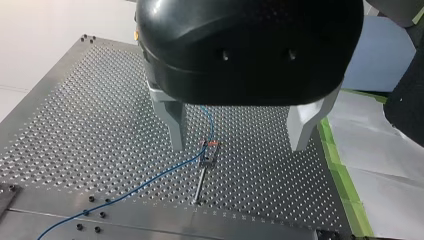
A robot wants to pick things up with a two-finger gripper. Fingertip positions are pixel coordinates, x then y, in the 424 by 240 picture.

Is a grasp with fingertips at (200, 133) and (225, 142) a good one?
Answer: No

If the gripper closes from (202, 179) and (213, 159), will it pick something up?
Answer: No

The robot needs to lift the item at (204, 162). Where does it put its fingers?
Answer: [[196, 151], [223, 155]]

